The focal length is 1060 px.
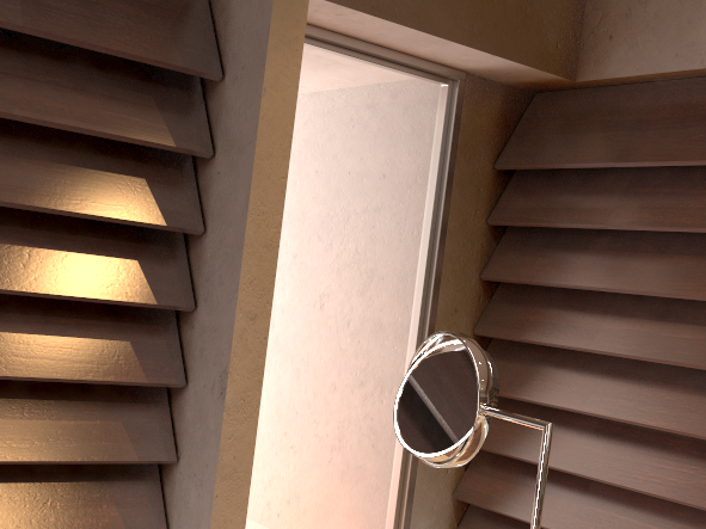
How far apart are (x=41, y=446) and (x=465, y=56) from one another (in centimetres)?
178

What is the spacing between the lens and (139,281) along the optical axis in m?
2.51

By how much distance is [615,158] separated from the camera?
129 inches

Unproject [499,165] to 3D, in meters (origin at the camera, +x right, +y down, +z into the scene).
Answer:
(0.50, -0.33, 3.63)

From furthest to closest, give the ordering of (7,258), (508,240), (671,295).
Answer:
(508,240), (671,295), (7,258)

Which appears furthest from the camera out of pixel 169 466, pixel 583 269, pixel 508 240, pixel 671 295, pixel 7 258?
pixel 508 240

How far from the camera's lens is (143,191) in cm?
252

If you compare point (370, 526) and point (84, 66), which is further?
point (370, 526)

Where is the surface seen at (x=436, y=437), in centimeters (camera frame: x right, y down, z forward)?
(11, 23, 140)

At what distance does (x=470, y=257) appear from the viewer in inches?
142

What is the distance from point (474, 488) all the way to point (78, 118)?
6.30 feet

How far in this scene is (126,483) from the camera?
256 cm

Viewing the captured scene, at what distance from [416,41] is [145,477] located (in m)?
1.52

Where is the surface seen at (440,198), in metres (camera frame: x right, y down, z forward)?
(0.29, -0.22, 3.54)

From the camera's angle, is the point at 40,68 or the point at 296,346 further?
the point at 296,346

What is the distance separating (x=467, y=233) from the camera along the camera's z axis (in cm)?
360

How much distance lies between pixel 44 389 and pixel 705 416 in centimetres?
177

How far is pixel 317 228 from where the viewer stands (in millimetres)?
3246

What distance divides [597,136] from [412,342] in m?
0.88

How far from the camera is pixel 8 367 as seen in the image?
2.30 meters

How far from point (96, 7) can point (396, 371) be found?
1.58 metres

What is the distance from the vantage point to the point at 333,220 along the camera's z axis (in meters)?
3.28
